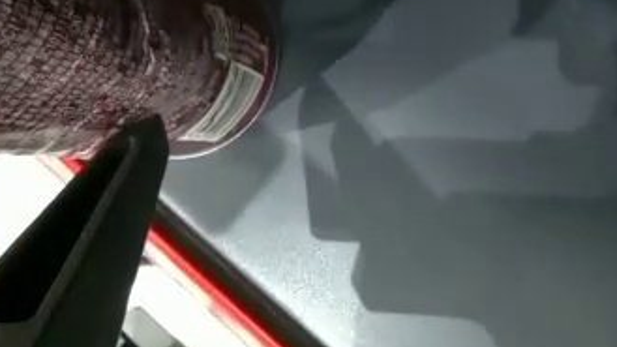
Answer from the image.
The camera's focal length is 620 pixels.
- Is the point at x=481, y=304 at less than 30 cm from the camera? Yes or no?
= Yes.
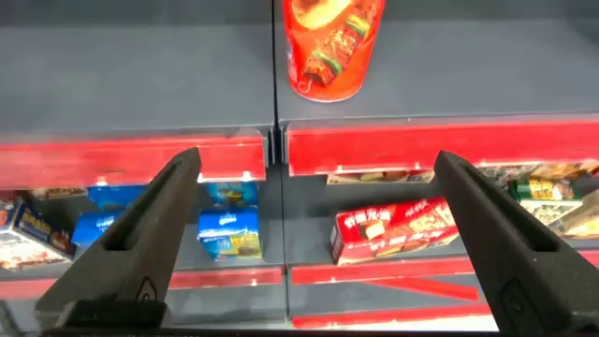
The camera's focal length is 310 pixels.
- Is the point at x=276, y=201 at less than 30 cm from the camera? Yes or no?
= No.
